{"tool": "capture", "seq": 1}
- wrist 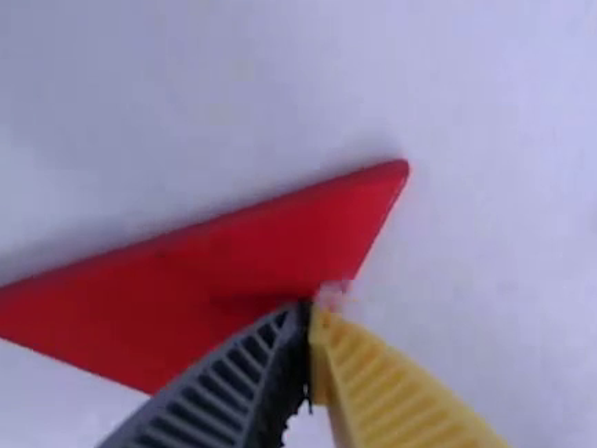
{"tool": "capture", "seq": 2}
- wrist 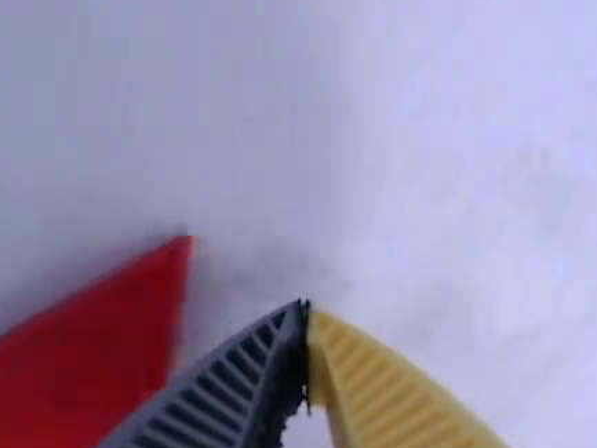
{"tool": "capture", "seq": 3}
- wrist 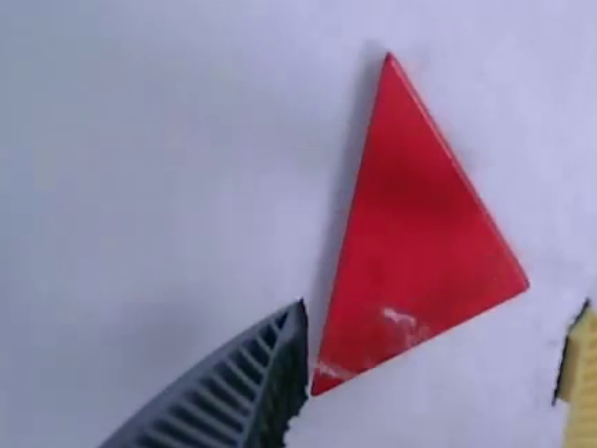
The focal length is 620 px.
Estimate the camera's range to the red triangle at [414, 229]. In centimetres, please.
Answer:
15.9 centimetres.
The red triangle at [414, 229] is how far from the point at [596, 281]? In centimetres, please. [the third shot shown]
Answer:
5.0 centimetres.
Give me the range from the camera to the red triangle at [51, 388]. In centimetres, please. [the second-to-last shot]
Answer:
13.6 centimetres.
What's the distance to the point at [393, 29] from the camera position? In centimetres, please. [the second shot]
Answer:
10.7 centimetres.
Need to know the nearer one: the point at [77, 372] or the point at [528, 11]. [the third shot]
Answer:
The point at [528, 11].
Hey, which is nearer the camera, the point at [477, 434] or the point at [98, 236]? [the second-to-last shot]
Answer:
The point at [477, 434].
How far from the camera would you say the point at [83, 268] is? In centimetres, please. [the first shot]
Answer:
13.1 centimetres.
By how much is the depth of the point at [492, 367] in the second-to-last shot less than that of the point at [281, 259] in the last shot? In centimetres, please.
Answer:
4.5 centimetres.
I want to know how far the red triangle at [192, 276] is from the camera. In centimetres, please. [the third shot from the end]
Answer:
12.7 centimetres.
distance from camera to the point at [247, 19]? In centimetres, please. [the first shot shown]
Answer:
11.2 centimetres.
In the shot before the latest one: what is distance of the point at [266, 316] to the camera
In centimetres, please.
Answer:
12.1 centimetres.
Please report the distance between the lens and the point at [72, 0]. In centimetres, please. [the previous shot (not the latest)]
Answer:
11.0 centimetres.
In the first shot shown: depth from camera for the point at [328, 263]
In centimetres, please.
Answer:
12.6 centimetres.
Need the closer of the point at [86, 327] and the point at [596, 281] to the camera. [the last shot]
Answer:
The point at [596, 281].
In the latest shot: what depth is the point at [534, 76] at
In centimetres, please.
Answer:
14.8 centimetres.
